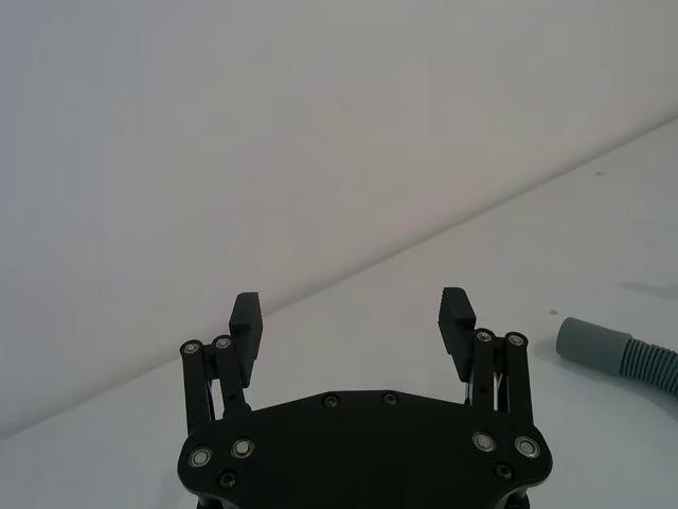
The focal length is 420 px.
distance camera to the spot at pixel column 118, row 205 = 31.6cm
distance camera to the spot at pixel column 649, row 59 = 56.5cm
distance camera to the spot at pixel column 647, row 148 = 56.5cm
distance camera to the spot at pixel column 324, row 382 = 33.7cm
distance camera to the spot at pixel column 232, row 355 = 14.1cm
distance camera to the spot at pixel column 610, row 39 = 50.7cm
